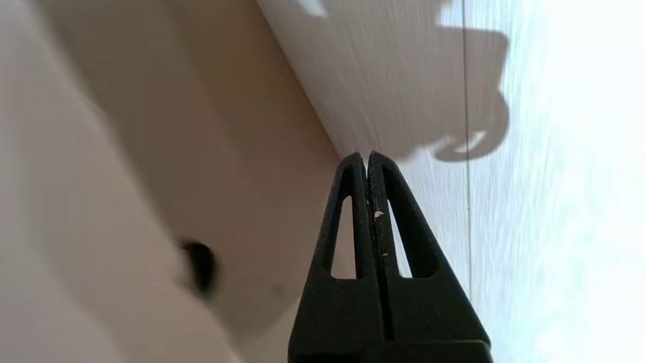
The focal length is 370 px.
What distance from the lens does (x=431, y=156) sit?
0.761 ft

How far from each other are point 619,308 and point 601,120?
13.3cm

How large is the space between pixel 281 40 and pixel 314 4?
32 mm

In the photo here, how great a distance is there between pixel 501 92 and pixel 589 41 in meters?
0.04

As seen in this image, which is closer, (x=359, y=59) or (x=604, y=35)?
(x=604, y=35)

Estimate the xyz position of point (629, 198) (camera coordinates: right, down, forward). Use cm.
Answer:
(16.7, 0.9, 19.3)

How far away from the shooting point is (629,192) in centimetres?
19.2

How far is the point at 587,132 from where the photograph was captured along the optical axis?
0.607ft

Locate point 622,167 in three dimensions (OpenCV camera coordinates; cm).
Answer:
(15.7, -0.7, 18.7)

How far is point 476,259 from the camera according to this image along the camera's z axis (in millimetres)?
255

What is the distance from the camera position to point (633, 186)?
190 mm

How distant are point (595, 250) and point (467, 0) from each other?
16.5cm

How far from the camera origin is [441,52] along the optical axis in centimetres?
19.6

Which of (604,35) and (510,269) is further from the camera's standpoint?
(510,269)

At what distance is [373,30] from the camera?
8.19 inches

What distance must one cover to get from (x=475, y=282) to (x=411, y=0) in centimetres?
19.5

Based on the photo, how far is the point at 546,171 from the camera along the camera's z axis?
0.20 m

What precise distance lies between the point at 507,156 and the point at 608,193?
0.06 m

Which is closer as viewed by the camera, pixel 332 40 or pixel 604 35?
pixel 604 35

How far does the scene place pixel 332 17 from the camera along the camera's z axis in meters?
0.21

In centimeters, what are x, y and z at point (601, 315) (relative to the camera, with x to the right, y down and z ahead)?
(18.5, 8.9, 23.9)
